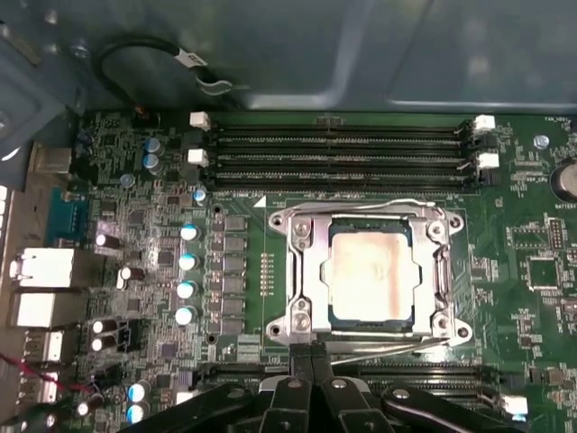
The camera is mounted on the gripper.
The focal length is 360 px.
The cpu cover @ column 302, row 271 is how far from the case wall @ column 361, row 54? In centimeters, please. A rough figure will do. 10
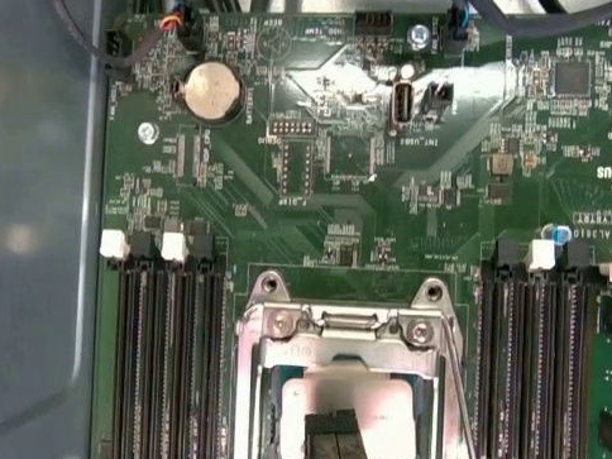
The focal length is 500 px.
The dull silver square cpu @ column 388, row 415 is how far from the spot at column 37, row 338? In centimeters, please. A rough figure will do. 11
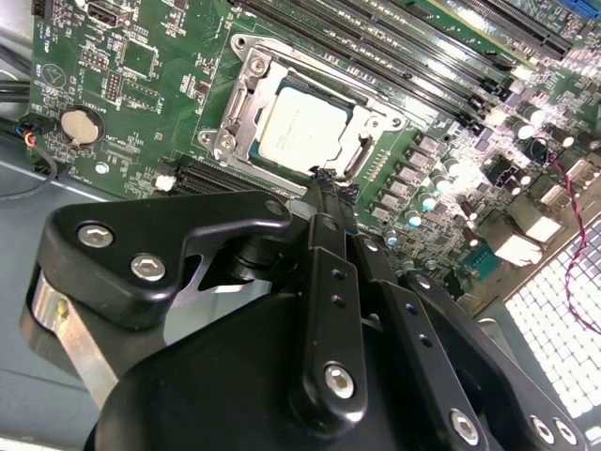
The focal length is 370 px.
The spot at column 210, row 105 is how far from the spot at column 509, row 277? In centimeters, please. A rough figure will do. 21
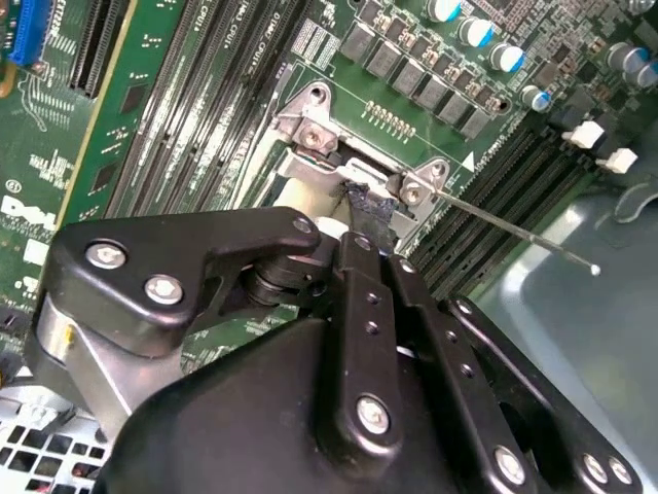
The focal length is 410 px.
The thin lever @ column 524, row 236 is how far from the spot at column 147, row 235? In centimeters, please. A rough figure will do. 10
